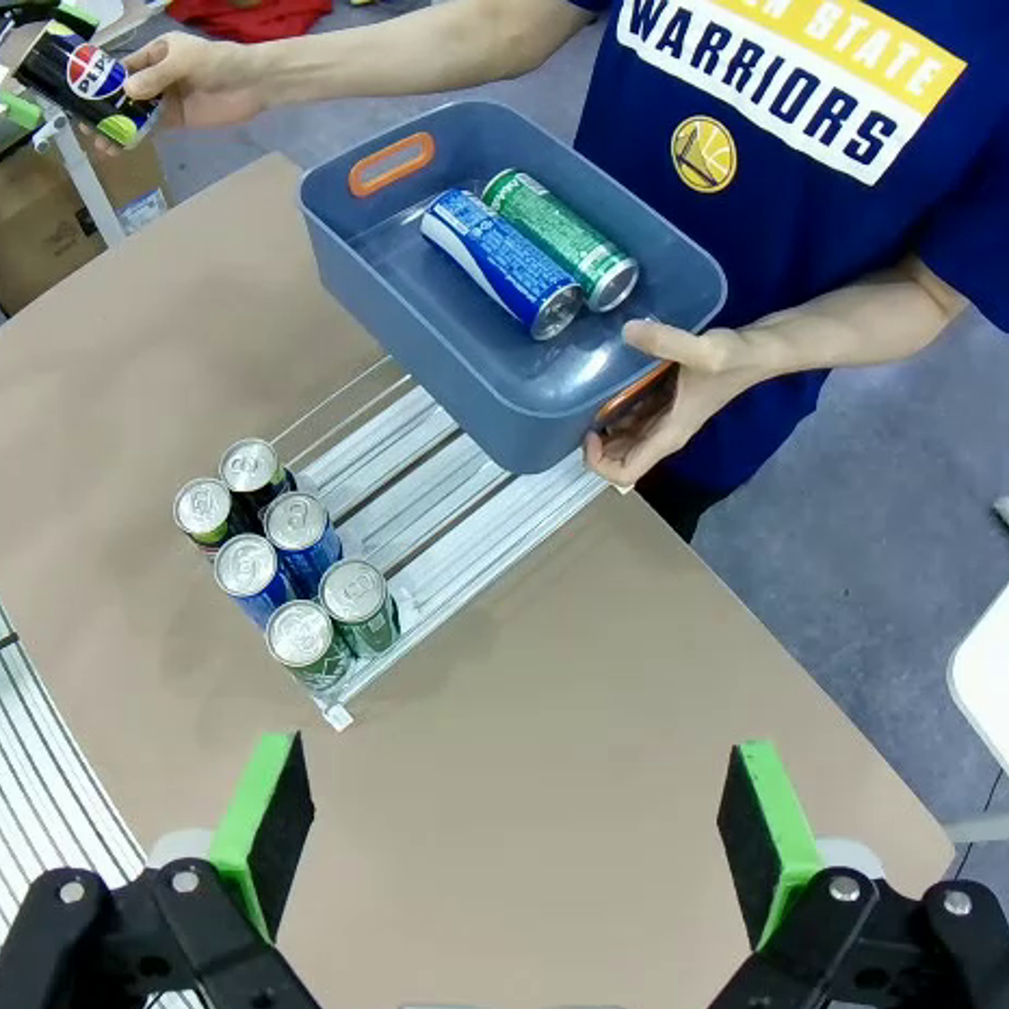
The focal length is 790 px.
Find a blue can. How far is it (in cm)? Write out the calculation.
Position in the image: (488, 247)
Edge pixels: (480, 285), (524, 237)
Size in the image = √((524 - 480)² + (285 - 237)²) = 65 px
Physical size ≈ 4.8 cm
Depth = focal length · physical size / size in the image = 790 · 4.8 / 65 = 58.3 cm
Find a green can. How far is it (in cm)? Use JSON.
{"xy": [607, 276], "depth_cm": 54.1}
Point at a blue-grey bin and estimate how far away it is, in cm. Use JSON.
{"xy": [559, 384], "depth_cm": 56.8}
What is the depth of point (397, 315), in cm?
50.0
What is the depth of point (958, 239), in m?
0.494
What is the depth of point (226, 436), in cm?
79.9
